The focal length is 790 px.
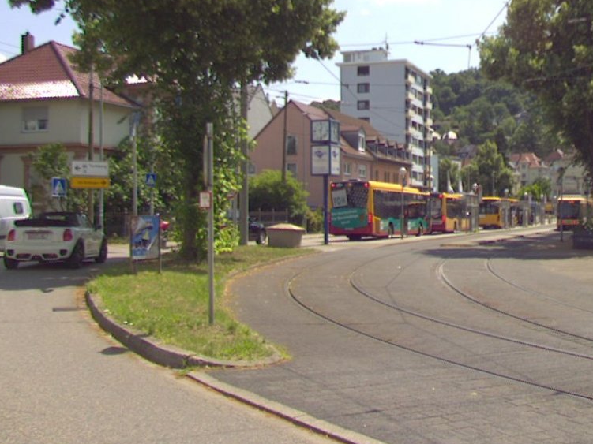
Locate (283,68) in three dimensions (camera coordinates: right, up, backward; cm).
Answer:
(-35, 480, -2550)

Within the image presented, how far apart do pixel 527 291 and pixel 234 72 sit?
45.2 ft

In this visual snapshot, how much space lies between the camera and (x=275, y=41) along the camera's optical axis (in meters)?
24.5

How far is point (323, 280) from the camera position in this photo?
18.1 metres

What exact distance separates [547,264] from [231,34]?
11009mm

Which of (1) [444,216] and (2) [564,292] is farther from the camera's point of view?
(1) [444,216]

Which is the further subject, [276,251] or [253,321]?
[276,251]

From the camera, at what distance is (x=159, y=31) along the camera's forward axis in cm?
1972

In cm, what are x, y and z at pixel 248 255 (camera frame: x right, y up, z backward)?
(-140, -99, -2501)

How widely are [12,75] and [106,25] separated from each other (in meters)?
26.9

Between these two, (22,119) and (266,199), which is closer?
(22,119)

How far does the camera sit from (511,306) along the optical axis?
40.8ft

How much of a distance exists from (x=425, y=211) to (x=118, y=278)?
4320cm

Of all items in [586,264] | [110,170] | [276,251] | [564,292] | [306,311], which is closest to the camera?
[306,311]

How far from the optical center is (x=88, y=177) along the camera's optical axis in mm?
38225

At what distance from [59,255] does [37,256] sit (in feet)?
1.60

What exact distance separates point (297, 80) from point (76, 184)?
15964mm

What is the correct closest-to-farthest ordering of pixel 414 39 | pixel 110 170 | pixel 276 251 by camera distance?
pixel 414 39 → pixel 276 251 → pixel 110 170

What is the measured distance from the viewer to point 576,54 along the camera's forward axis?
28400 mm

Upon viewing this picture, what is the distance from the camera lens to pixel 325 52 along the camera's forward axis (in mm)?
25514

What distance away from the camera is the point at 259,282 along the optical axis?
17404 millimetres

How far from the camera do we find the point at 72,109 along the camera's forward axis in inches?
1687

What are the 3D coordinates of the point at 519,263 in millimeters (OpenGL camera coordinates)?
(6660, -1234, -22929)
